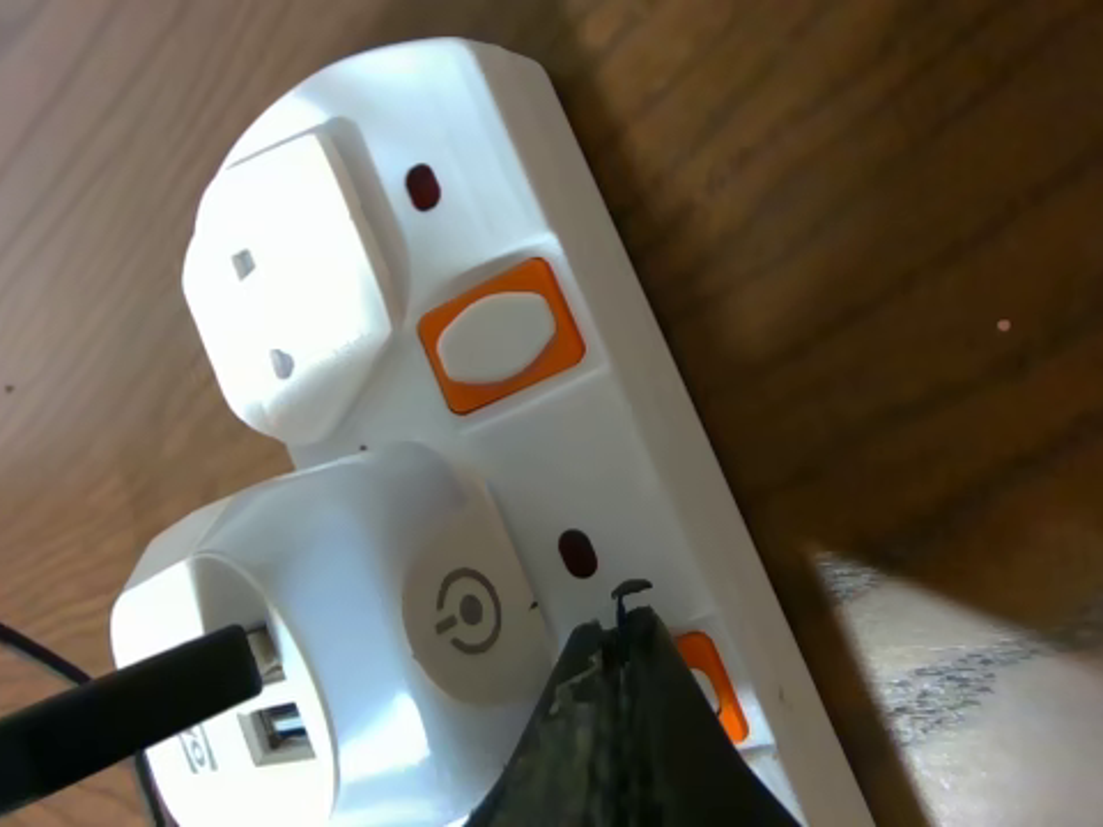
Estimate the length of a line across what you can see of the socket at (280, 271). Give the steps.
Physical size ~ 4.4 cm
Endpoints: (238, 165), (340, 419)
Size in pixels = sqrt((340 - 238)**2 + (419 - 165)**2) = 274 px
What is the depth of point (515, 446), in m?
0.103
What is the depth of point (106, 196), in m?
0.199
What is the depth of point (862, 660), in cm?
10.6
